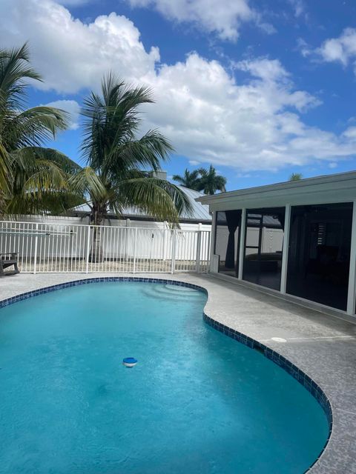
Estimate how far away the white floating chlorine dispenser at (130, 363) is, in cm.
479.3
